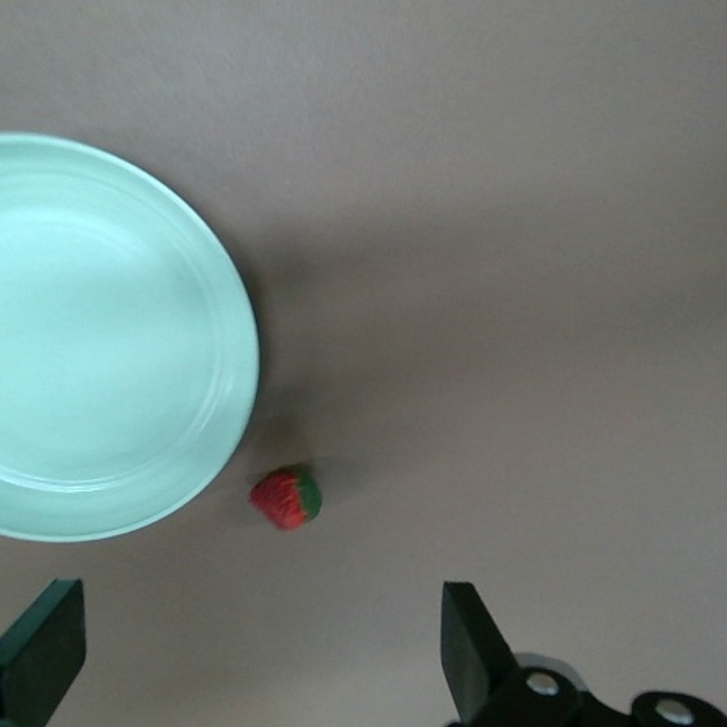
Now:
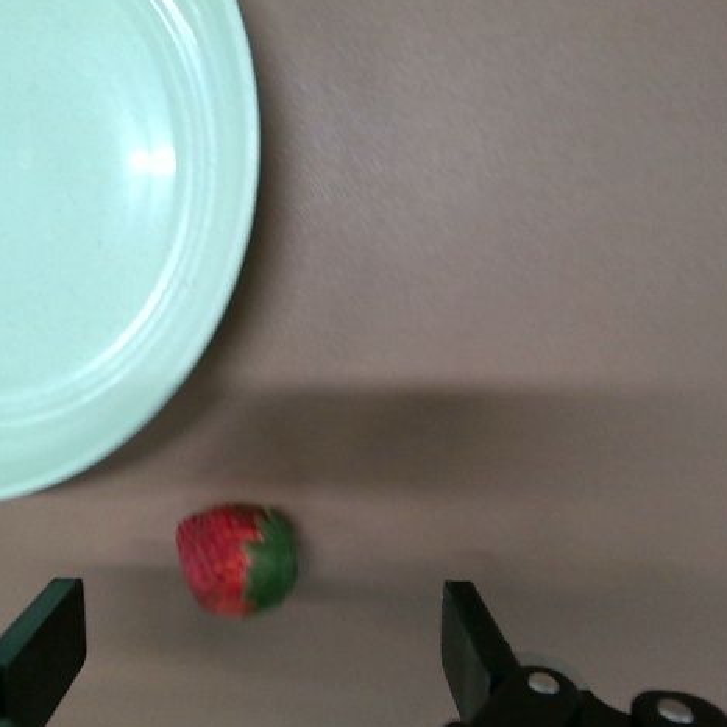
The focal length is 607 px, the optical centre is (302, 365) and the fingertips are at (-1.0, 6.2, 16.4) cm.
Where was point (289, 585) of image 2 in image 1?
[323, 501]
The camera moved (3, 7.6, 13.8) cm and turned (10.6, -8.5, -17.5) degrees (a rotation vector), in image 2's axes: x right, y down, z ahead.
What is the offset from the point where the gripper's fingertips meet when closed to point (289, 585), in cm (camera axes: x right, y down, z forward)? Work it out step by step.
Match in image 1: (323, 501)
Lens distortion: small
Without the rotation = (323, 501) rotated by (-10.6, 8.5, 17.5) degrees = (354, 641)
Shift in x = 354 - 289 = 65 px
Pixels from centre = 354 - 302 = 52 px
Depth = (focal length * move right - pixels from centre * move ahead) / shift = (607 * 3 - 52 * 13.8) / 65 = (1821 - 717.6) / 65 = 1103.4 / 65 = 17.0 cm
Right of the camera = (x - centre x) * depth / focal length = (289 - 302) * 17.0 / 607 = -0.4 cm
Down from the camera = (y - centre y) * depth / focal length = (585 - 365) * 17.0 / 607 = 6.2 cm
From the fingertips = (right, down, depth) - fingertips = (-0.4, 6.2, 17.0) - (-1.0, 6.2, 16.4) = (0.6, 0.0, 0.6) cm
Is that point where the fingertips would close? yes
